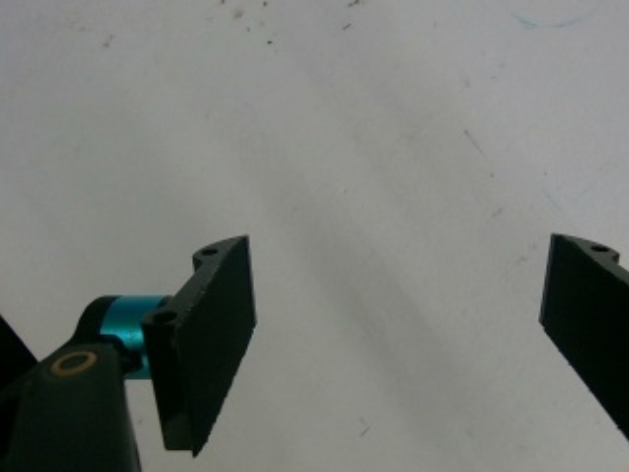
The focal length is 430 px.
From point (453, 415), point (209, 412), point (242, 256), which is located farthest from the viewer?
point (453, 415)

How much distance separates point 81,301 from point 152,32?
142mm

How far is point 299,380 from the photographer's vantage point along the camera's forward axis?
21.4 centimetres

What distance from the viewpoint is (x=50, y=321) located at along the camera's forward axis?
0.220 meters

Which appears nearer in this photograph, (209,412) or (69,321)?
(209,412)

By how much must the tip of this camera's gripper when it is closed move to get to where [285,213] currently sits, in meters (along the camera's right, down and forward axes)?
(-0.033, -0.018, 0.109)

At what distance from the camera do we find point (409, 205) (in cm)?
21.9

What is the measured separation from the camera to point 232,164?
0.223 meters

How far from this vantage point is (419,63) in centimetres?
22.4

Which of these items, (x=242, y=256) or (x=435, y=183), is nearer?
(x=242, y=256)

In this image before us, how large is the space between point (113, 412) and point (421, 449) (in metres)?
0.194

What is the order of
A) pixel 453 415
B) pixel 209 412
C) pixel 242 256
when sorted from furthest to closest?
pixel 453 415
pixel 242 256
pixel 209 412

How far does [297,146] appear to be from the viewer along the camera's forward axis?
22.3 centimetres

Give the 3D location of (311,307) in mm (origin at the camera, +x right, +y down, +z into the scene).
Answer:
(-1, 36, 217)

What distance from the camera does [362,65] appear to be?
0.738ft

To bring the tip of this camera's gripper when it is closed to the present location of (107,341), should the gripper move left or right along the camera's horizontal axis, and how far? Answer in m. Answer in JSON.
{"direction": "left", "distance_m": 0.054}

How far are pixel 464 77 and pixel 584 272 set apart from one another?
16.9 cm

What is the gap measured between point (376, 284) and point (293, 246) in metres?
0.046

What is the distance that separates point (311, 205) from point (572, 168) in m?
0.142

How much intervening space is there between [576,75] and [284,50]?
16.0 cm

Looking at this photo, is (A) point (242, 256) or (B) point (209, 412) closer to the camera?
(B) point (209, 412)

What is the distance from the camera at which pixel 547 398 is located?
210mm

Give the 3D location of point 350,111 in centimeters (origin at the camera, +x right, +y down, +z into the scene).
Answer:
(1.9, -6.6, 22.4)

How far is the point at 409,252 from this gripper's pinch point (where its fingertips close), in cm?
11.1

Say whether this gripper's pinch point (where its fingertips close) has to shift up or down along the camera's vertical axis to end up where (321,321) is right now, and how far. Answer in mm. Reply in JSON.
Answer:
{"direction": "down", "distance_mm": 37}

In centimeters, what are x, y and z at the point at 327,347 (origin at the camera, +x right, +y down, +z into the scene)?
(0.7, 5.6, 21.5)

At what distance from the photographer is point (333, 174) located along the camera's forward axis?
0.221 m
